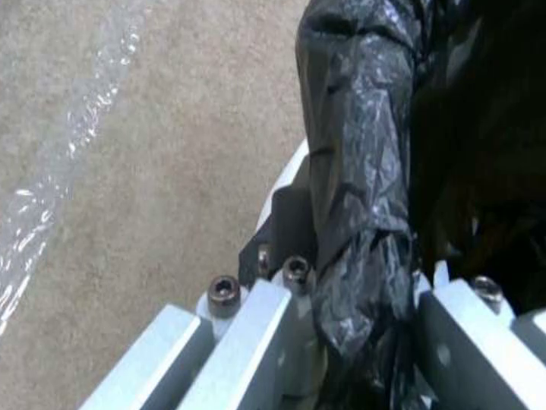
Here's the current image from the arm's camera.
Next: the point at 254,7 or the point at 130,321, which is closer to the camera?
It looks like the point at 130,321 is nearer.
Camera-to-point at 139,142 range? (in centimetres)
The camera is 43.4 centimetres from the point at 139,142.
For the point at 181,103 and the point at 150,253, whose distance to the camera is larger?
The point at 181,103 is deeper.
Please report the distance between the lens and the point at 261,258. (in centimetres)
The point at 261,258 sits about 11.8 centimetres away.
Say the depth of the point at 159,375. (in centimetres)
Maybe 7.3 centimetres.
